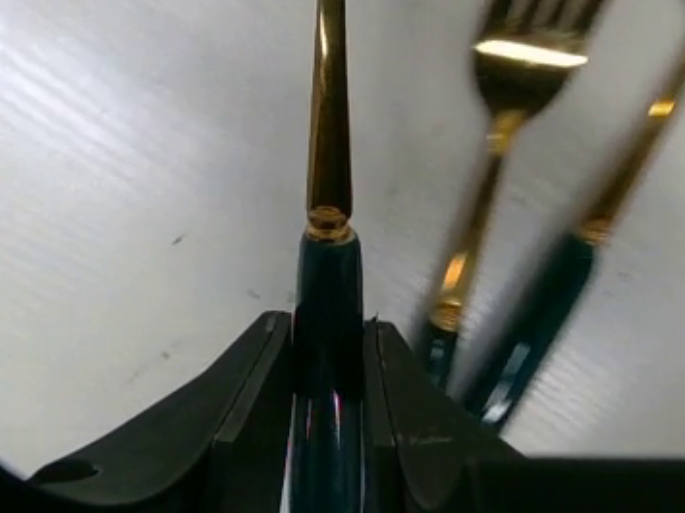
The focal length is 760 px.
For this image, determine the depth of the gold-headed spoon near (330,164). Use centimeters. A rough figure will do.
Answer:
The gold-headed spoon near (330,164) sits about 13 cm away.
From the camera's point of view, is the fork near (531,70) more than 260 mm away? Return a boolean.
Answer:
false
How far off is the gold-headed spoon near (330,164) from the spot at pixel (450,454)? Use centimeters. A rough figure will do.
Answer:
Roughly 6 cm in a straight line.
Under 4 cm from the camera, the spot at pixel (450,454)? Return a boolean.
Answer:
false
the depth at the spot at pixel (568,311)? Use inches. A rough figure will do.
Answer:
7 in.
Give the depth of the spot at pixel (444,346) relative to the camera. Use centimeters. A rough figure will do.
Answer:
The spot at pixel (444,346) sits about 19 cm away.
